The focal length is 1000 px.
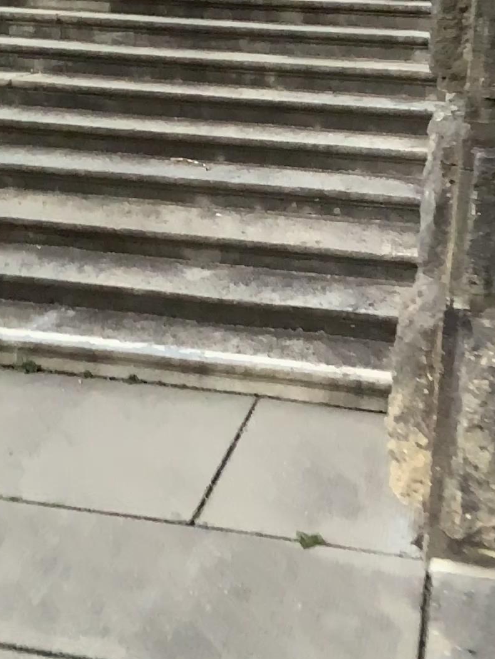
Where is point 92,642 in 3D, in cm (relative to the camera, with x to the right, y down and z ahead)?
(-35, 71, 235)

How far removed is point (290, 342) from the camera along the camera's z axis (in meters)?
3.83

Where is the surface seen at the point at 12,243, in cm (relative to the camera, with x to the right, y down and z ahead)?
(-102, -38, 437)

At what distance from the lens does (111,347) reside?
12.6 feet

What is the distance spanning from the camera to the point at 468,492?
2.51 m

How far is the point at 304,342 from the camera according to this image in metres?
3.83

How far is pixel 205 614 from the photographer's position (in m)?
2.47

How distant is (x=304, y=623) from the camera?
8.02ft

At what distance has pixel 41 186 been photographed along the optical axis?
4604mm

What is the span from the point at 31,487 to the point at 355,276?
1660mm

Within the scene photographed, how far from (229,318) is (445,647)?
1899mm

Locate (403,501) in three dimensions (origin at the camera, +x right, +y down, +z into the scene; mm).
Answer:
(461, 509, 2982)

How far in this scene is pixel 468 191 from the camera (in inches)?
92.8

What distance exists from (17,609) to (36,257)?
2108 mm

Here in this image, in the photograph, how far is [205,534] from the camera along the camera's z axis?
2.81 m
